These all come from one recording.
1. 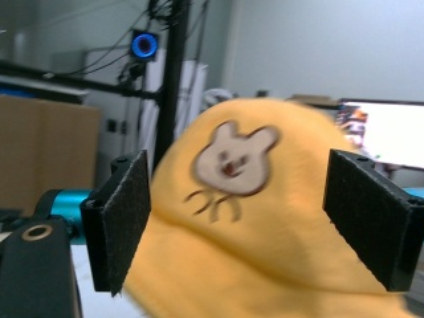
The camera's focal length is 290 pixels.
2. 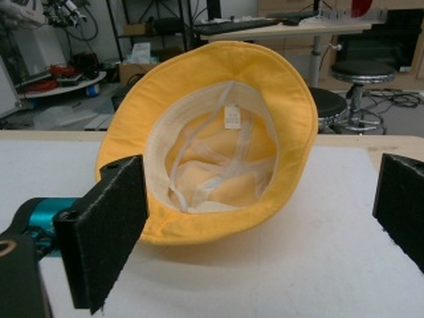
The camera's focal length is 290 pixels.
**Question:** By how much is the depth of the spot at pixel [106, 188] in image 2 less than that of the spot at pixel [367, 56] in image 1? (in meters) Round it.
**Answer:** 2.7 m

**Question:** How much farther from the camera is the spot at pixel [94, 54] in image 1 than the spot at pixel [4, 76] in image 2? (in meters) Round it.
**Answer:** 0.4 m

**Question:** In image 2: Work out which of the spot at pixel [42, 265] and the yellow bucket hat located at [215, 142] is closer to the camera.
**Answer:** the spot at pixel [42, 265]

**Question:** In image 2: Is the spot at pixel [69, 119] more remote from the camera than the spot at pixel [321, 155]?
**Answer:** yep

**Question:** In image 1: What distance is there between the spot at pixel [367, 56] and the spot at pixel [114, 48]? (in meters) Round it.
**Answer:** approximately 2.3 m

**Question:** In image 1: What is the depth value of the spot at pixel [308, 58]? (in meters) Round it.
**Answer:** approximately 3.1 m

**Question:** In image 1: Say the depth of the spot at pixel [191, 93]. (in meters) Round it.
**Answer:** approximately 2.4 m

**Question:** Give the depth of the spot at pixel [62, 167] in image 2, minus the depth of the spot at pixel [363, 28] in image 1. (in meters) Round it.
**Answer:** -2.4 m

